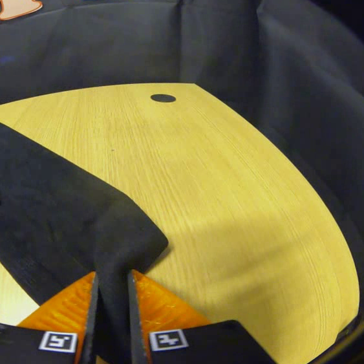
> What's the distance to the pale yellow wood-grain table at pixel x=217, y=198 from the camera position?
About 22.3cm from the camera.
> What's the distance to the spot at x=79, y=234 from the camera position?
About 15.3cm from the camera.
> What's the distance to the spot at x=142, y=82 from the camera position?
About 56.8cm from the camera.
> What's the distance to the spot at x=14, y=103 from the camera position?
About 39.3cm from the camera.
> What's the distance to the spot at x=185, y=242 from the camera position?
About 17.6cm from the camera.
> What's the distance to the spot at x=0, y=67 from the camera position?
About 39.6cm from the camera.
